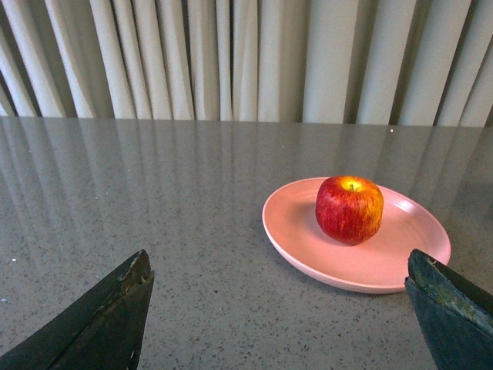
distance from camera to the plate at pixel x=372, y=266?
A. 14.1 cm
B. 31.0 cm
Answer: B
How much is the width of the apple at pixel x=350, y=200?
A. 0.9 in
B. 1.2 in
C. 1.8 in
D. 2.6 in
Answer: D
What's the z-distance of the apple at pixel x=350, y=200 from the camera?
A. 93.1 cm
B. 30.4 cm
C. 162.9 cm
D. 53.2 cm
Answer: B
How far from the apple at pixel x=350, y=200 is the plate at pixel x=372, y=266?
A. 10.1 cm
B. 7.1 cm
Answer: B
